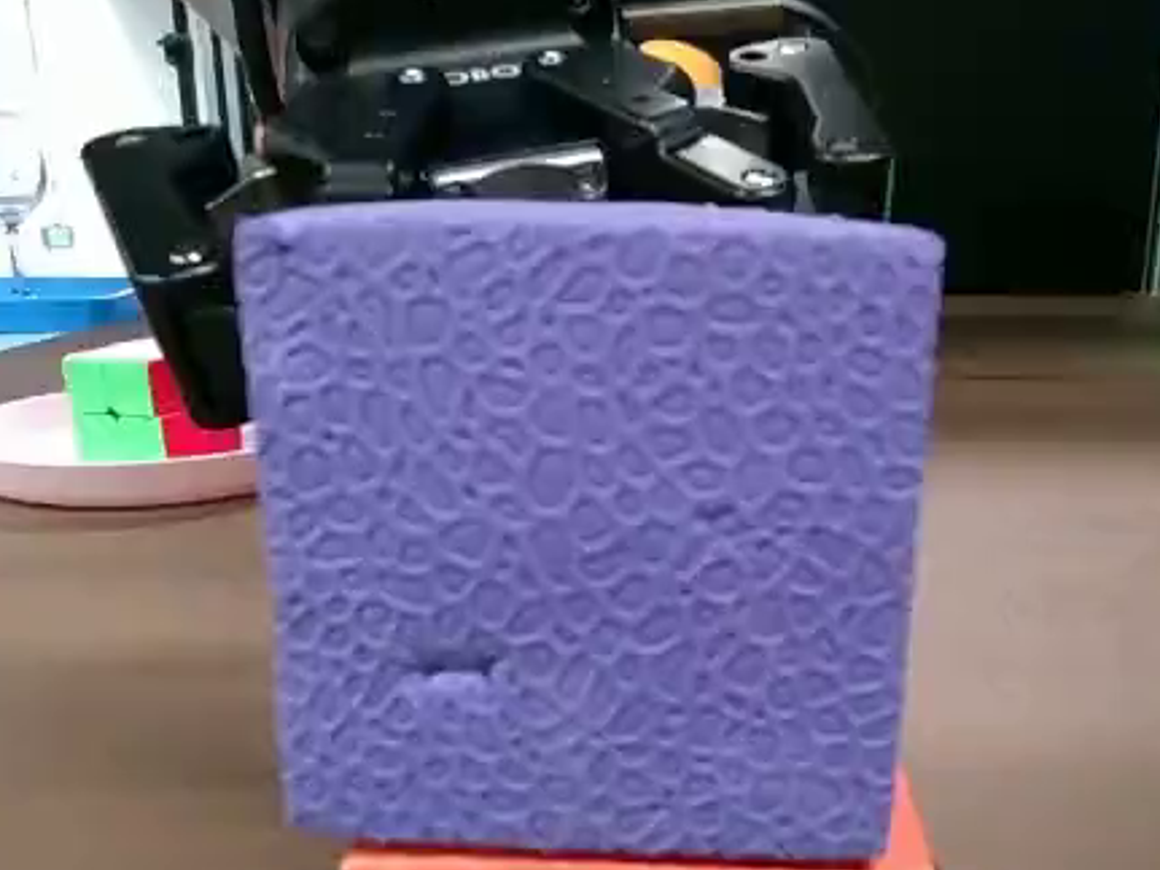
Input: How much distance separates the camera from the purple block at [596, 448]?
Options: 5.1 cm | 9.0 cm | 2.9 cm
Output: 9.0 cm
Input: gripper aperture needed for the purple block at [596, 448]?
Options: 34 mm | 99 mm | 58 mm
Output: 58 mm
